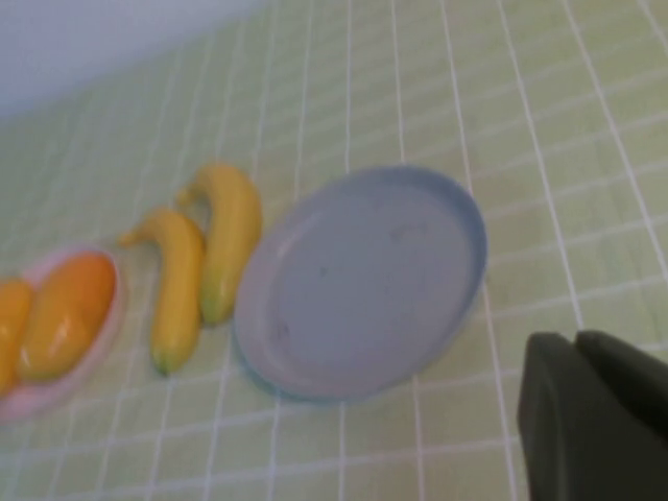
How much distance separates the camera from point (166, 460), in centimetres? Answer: 44.9 cm.
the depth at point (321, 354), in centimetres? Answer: 42.9 cm.
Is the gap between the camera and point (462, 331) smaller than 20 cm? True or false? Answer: False.
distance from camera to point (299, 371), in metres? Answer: 0.427 m.
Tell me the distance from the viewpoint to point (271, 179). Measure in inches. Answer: 22.8 in.
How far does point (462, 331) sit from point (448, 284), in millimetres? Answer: 36 mm.
